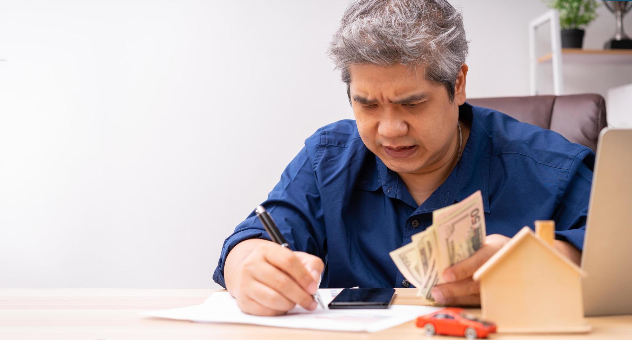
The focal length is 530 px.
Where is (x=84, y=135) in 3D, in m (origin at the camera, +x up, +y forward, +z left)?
(0.18, 2.80, 1.22)

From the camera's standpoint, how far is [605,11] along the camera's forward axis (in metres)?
3.12

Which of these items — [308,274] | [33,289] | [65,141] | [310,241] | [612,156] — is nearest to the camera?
[612,156]

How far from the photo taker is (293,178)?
1297 millimetres

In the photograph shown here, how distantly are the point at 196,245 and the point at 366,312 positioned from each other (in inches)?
88.6

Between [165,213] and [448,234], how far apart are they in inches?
94.6

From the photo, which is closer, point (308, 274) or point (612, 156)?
point (612, 156)

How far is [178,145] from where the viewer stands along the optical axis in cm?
285

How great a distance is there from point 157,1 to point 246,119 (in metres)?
0.78

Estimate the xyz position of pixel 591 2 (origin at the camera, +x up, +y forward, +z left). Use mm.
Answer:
(924, 2920, -1522)

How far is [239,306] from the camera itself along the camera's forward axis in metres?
0.82

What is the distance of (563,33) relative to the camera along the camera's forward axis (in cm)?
287

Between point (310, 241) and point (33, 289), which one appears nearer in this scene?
point (33, 289)

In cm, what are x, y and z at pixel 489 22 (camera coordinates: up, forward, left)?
(84, 300, -98)

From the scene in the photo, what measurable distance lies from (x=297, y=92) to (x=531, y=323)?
7.82ft

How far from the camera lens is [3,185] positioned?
2783mm

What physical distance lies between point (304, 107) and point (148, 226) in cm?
106

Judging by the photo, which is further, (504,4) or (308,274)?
(504,4)

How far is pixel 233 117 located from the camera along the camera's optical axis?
113 inches

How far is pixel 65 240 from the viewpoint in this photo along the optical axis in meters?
2.84

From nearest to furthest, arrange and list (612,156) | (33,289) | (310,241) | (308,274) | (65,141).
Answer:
(612,156) < (308,274) < (33,289) < (310,241) < (65,141)

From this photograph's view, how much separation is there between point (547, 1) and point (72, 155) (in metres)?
2.75

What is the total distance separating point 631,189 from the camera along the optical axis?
64 cm
